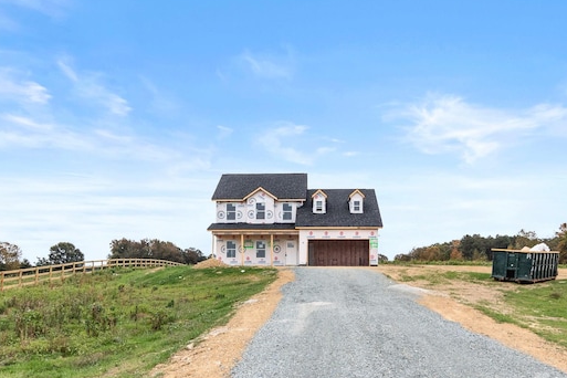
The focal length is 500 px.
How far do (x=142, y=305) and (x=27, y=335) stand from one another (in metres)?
5.66

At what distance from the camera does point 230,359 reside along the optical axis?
1067cm

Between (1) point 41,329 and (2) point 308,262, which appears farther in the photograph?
(2) point 308,262

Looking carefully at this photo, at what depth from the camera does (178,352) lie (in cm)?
1210

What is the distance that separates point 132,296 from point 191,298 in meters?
4.23

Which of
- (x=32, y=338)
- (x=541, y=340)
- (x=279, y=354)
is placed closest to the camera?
(x=279, y=354)

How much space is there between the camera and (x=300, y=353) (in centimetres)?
1073

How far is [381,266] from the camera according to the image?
35059 millimetres

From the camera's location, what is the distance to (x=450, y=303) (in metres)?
18.5

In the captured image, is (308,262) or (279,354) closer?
(279,354)

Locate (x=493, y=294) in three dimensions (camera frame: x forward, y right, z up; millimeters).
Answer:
(22799, 9724, -4895)

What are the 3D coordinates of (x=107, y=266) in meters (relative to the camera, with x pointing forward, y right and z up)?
(45.18, -15.80, -7.04)

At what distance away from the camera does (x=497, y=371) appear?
31.4 ft

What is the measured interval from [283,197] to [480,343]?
2927 cm

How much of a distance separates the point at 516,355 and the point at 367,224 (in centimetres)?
2695

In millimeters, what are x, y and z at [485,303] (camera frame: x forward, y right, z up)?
(19796, 8133, -4606)

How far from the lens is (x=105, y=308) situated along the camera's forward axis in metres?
21.3

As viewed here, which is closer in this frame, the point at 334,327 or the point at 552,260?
the point at 334,327

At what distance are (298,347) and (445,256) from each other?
70.2 metres

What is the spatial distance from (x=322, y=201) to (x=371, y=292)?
19.8 metres

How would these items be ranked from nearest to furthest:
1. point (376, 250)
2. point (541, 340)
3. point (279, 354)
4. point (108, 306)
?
point (279, 354) → point (541, 340) → point (108, 306) → point (376, 250)

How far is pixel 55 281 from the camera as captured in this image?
114ft

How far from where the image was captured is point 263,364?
33.0ft
